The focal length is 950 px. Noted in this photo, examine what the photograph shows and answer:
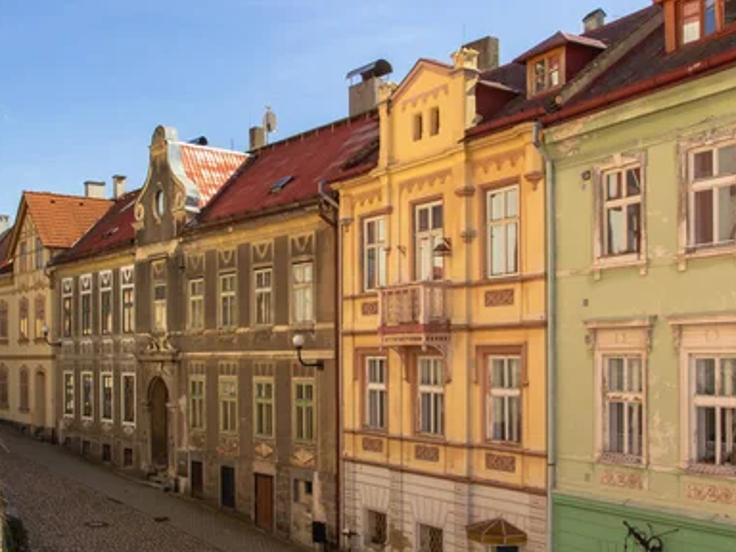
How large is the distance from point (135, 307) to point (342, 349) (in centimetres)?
1316

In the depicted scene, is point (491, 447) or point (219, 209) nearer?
point (491, 447)

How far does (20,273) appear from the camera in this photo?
145 ft

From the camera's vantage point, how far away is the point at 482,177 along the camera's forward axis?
62.4 feet

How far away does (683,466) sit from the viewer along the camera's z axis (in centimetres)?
1466

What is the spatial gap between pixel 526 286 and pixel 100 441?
24.0m

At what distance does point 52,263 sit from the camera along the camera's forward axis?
4029 cm

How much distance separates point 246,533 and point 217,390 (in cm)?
475

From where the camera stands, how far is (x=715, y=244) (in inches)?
569

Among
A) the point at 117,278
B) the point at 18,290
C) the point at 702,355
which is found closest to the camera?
the point at 702,355

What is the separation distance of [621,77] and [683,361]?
543 centimetres

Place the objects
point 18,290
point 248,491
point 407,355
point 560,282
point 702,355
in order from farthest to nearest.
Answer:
point 18,290
point 248,491
point 407,355
point 560,282
point 702,355

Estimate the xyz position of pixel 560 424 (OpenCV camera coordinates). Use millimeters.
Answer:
(3435, 2658, 17039)

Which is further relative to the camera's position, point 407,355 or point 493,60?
point 493,60

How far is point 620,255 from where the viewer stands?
16.0 m

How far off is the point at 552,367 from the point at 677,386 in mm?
2787

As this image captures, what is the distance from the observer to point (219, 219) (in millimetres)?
28641

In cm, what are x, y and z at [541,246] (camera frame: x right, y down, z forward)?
(317, -54, 1755)

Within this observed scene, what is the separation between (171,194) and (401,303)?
1397 cm

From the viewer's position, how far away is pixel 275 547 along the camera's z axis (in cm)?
2485

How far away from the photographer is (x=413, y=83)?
827 inches

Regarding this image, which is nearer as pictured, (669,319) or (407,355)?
(669,319)

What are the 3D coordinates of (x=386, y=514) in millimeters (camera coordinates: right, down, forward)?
(418, 5499, 21720)
